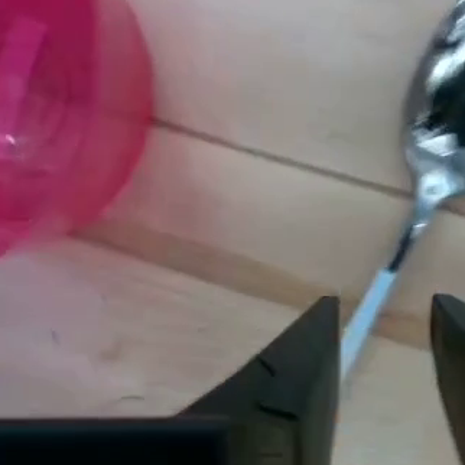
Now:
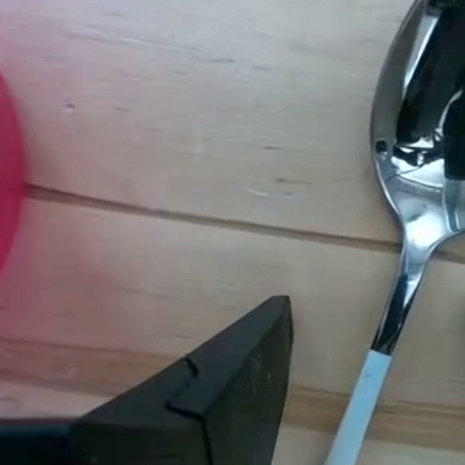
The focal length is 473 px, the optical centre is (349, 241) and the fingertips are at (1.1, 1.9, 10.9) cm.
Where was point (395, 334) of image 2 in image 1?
[402, 261]
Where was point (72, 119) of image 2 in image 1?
[190, 71]
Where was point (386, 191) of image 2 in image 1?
[408, 153]
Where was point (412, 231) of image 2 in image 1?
[424, 186]
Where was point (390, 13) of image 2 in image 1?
[434, 14]
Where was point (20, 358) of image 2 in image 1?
[137, 241]
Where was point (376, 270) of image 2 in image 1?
[394, 211]
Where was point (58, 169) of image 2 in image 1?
[175, 108]
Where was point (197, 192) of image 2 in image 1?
[273, 136]
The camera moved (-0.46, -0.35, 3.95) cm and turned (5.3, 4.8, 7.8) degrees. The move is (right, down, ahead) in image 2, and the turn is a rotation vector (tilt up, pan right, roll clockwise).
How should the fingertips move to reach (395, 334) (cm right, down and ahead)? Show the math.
Match in image 1: (402, 261)
Lens distortion: small
Corrected for the turn = (402, 261) rotated by (-5.3, -4.8, -7.8) degrees = (368, 300)
Disparity in y = 300 - 334 = -34 px
Pixels from centre = 300 - 241 = 59 px
Depth = (focal length * move down - pixels from centre * move ahead) / disparity = (473 * (-0.35) - 59 * 3.95) / (-34) = (-165.55 - 233.05) / (-34) = -398.6 / (-34) = 11.7 cm
Right of the camera = (x - centre x) * depth / focal length = (395 - 349) * 11.7 / 473 = 1.1 cm
Down from the camera = (y - centre y) * depth / focal length = (334 - 241) * 11.7 / 473 = 2.3 cm
From the fingertips = (right, down, depth) - fingertips = (1.1, 2.3, 11.7) - (1.1, 1.9, 10.9) = (0.0, 0.4, 0.8) cm
Between the fingers? maybe
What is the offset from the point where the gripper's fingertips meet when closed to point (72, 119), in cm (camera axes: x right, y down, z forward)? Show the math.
Match in image 1: (190, 71)
Lens distortion: small
Corrected for the turn = (190, 71) rotated by (-5.3, -4.8, -7.8) degrees = (130, 140)
Disparity in x = 130 - 72 = 58 px
Pixels from centre = 130 - 349 = -219 px
Depth = (focal length * move right - pixels from centre * move ahead) / disparity = (473 * (-0.46) - (-219) * 3.95) / 58 = (-217.58 - (-865.05)) / 58 = 647.47 / 58 = 11.2 cm
Right of the camera = (x - centre x) * depth / focal length = (72 - 349) * 11.2 / 473 = -6.6 cm
Down from the camera = (y - centre y) * depth / focal length = (119 - 241) * 11.2 / 473 = -2.9 cm
From the fingertips = (right, down, depth) - fingertips = (-6.6, -2.9, 11.2) - (1.1, 1.9, 10.9) = (-7.7, -4.8, 0.3) cm
Between the fingers? no
